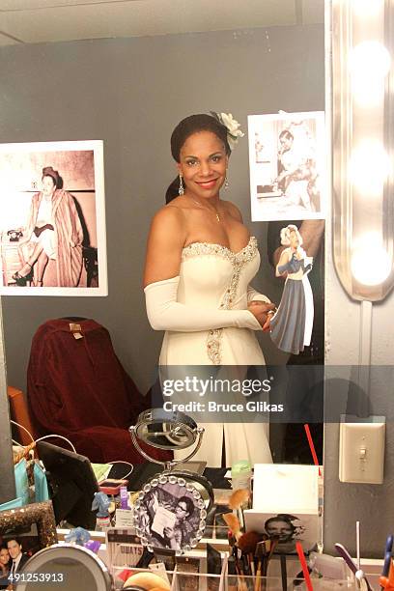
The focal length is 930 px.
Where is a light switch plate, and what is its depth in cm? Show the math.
Location: (362, 450)
Edge pixels: (359, 482), (368, 417)
Apparent span = √((368 − 359)² + (482 − 417)²) = 66 px
Real span ≈ 11.4 cm
Depth = focal length × real span ÷ apparent span = 930 × 11.4 ÷ 66 = 160.6 cm
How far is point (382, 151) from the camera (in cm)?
157.0
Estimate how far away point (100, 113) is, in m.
1.609
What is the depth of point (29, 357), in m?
1.711
